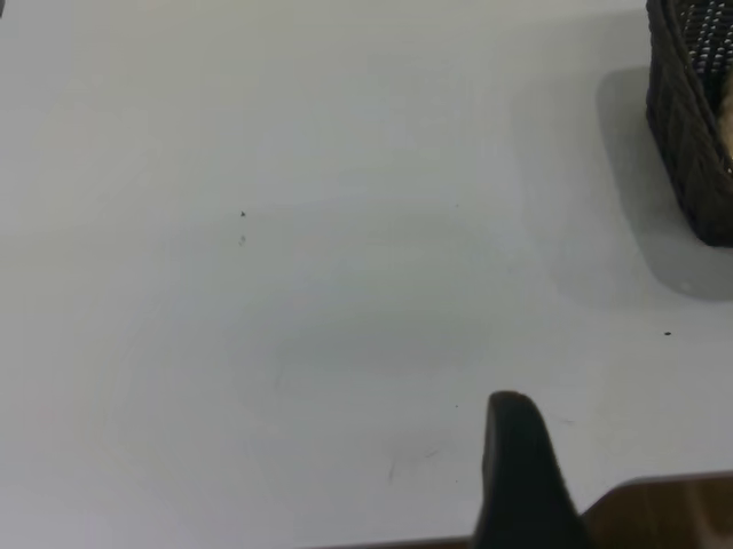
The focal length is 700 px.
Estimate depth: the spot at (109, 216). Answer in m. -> 0.511m.
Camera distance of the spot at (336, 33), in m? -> 0.584m.
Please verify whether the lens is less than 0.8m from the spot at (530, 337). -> Yes.
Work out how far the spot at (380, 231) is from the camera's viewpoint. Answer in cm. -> 49.6cm.
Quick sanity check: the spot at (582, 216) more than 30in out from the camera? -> No.
